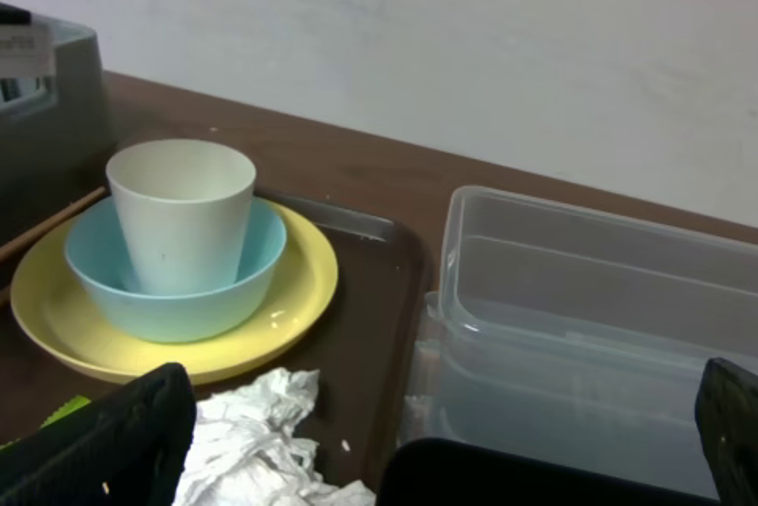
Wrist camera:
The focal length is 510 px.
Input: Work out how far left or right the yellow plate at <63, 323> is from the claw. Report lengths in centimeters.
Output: left 20.7 cm
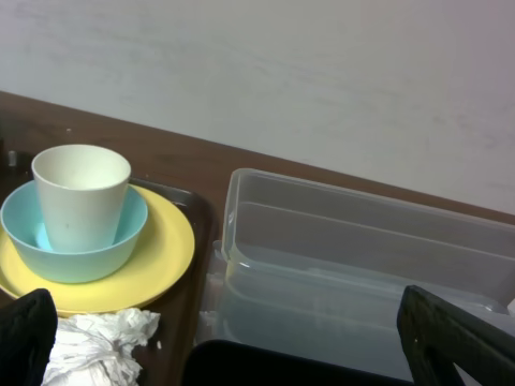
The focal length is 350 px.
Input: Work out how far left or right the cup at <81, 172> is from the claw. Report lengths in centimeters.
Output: left 12.3 cm
